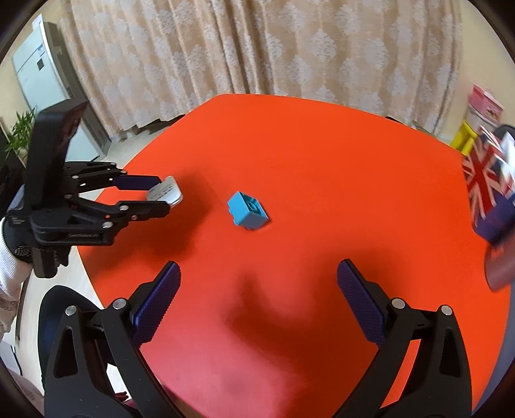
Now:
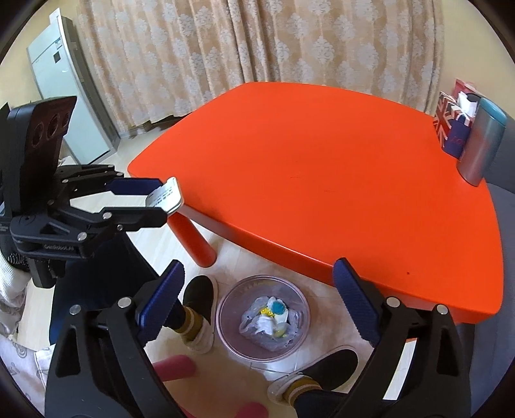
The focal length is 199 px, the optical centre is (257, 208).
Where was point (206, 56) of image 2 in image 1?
[189, 55]
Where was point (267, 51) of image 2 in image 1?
[257, 47]
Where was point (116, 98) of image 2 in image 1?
[102, 102]
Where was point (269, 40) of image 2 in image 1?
[259, 34]
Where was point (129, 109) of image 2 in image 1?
[116, 113]
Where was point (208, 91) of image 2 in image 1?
[193, 94]
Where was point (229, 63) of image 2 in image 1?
[215, 62]
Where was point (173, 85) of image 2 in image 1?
[157, 88]
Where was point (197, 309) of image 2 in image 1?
hidden
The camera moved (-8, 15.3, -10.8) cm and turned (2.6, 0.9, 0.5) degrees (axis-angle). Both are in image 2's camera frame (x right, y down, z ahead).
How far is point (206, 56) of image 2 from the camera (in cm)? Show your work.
Same point in image 1: (189, 55)
Lens distortion: too large to triangulate
Depth by eye ~ 95.2 cm
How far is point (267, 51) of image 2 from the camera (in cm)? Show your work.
Same point in image 1: (257, 47)
Lens distortion: too large to triangulate
Depth by eye ~ 94.0 cm
